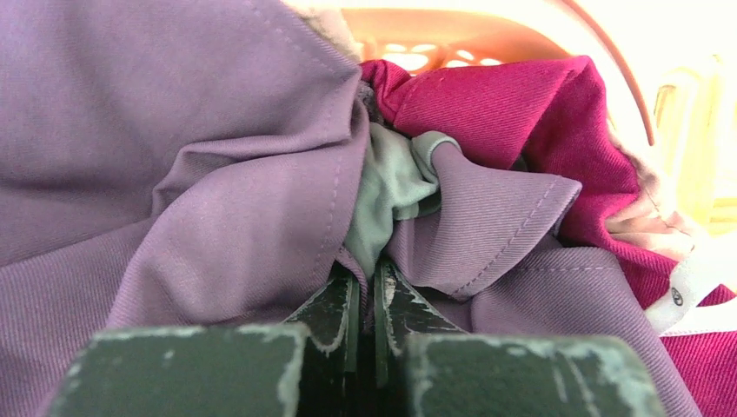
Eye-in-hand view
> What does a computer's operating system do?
It manages the computer's hardware and lets other programs run on it.
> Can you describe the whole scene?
Folded and crumpled purple cloth with visible stitching fills much of the view, with magenta and grey-green fabric among it and a white strip at the right. Dark gripper fingers reach in from the bottom edge. Behind the cloth is part of an orange plastic basket with holes, against a very bright background.
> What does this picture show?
It shows a close-up of a gripper at a pile of purple, magenta and grey-green fabric, with an orange plastic basket behind it.
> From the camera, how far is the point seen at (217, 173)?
11.0 cm
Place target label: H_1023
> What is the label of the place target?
The place target label is H_1023.
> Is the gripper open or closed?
The gripper looks closed or nearly closed, with its fingertips close together at the fabric.
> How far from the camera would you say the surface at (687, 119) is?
26.7 cm
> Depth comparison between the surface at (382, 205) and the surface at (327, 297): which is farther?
The surface at (382, 205)
